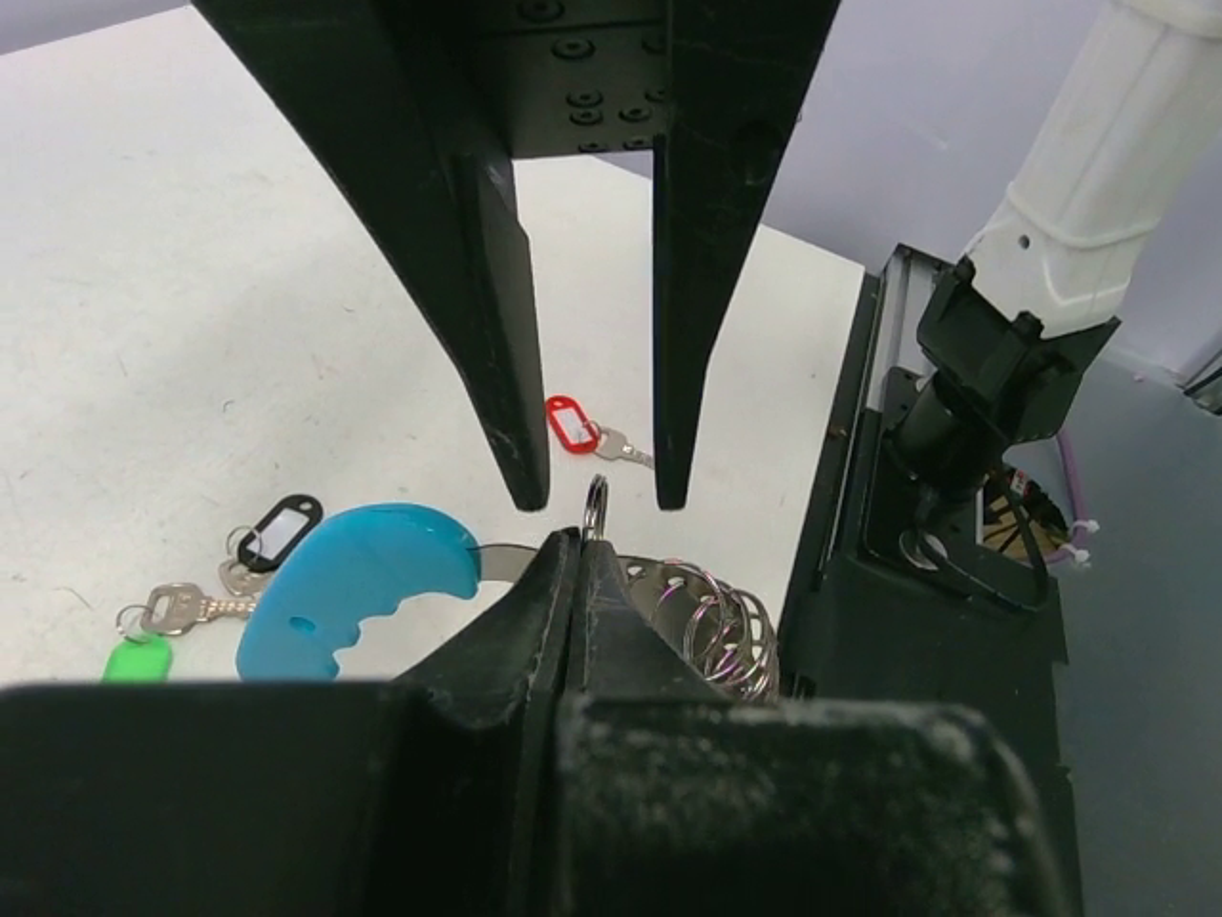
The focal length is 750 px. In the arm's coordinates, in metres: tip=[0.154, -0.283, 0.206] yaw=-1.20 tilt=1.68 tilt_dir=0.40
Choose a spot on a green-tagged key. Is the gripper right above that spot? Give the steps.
Green-tagged key: at (138, 660)
Going straight down, the gripper lands at: (479, 866)
Offset right in the picture ≈ -0.148 m
Offset up in the picture ≈ 0.062 m
Picture right, in the arm's axes = (cos(yaw), sin(yaw)) = (cos(-1.20), sin(-1.20)) = (0.362, -0.932)
Picture up, in the arm's axes = (-sin(yaw), cos(yaw)) = (0.932, 0.362)
Move = offset right × picture right + offset up × picture up = -0.148 × (0.362, -0.932) + 0.062 × (0.932, 0.362) = (0.004, 0.160) m
New position = tip + move = (0.154, -0.283) + (0.004, 0.160) = (0.158, -0.123) m
Distance to move = √(0.004² + 0.160²) = 0.160 m
Lined up (within 0.02 m)? 0.160 ≥ 0.02, so no
